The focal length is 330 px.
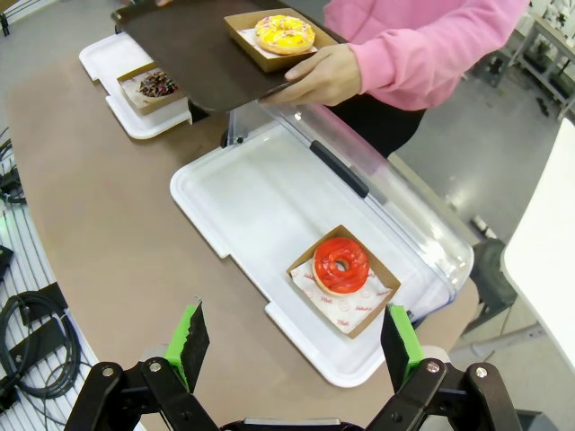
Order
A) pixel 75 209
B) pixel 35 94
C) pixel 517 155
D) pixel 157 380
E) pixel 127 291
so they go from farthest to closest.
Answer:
1. pixel 517 155
2. pixel 35 94
3. pixel 75 209
4. pixel 127 291
5. pixel 157 380

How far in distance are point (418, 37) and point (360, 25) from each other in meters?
0.25

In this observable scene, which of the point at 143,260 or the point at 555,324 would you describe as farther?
the point at 555,324

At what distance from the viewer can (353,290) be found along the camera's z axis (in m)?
0.48

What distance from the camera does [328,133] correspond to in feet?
1.35

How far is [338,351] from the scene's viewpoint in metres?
0.46

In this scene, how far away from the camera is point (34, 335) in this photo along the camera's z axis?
491 mm

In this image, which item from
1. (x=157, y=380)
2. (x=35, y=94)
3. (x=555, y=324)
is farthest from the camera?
(x=35, y=94)

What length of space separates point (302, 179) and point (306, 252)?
161 mm

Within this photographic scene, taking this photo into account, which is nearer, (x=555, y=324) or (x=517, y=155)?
(x=555, y=324)

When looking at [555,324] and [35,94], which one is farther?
[35,94]

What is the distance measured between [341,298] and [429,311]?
0.14m

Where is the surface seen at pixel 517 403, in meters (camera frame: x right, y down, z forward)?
(1.286, 1.013, 1.268)

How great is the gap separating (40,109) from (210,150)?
47.6 cm

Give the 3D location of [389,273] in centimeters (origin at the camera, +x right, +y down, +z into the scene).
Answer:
(16.6, 8.3, 50.5)

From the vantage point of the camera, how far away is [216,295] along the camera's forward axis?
0.48 m

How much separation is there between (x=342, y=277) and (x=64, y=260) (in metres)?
0.47

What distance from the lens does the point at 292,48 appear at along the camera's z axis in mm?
413

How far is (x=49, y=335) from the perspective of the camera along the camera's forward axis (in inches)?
19.74

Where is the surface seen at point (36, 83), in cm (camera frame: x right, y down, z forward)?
(-68.9, -37.9, 63.5)

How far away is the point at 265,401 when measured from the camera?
0.42 meters

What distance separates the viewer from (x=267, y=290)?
485 mm

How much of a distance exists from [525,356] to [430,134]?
5.385 ft
